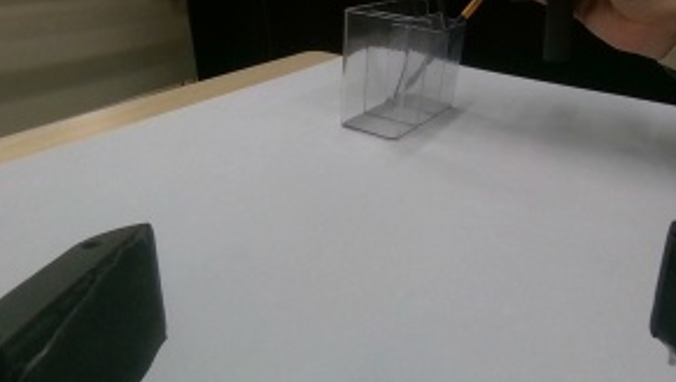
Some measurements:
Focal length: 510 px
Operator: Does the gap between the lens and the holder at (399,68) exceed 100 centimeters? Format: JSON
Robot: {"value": false}
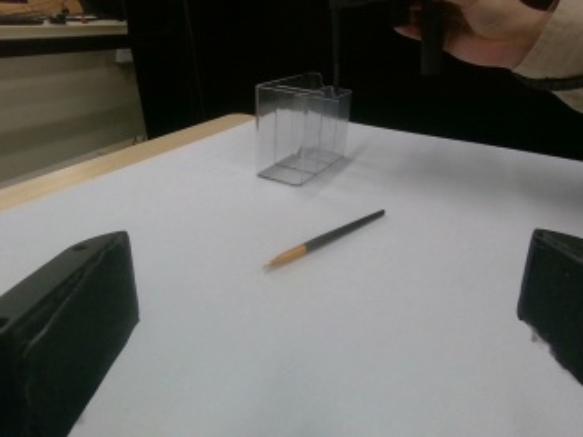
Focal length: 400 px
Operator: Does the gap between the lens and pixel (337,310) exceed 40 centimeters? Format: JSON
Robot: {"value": false}
